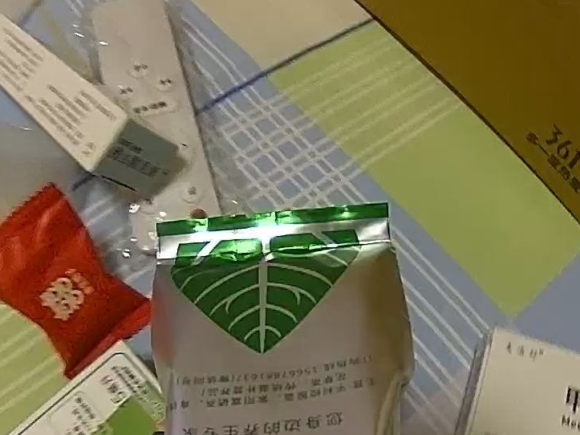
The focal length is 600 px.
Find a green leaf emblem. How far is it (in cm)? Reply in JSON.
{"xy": [263, 295], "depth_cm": 11.8}
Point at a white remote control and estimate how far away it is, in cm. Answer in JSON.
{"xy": [153, 96], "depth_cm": 26.5}
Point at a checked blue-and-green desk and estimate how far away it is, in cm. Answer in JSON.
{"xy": [342, 112], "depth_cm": 28.6}
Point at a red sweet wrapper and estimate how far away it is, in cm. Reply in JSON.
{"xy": [54, 286], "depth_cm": 21.6}
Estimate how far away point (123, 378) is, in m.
0.200
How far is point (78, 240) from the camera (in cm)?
22.0
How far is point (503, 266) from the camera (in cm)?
25.6
